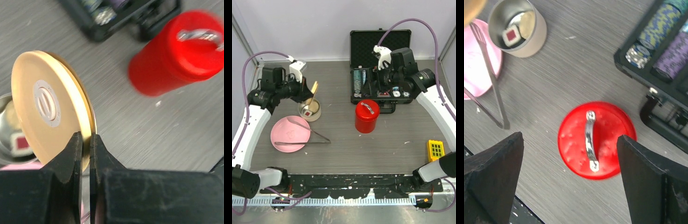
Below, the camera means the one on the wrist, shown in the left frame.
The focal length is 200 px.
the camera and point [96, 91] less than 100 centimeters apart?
Yes.

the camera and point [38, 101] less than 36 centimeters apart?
Yes.

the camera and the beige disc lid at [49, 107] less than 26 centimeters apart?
Yes.

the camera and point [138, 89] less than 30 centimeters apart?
No.

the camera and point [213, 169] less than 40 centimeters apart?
No.

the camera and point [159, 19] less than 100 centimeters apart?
Yes.

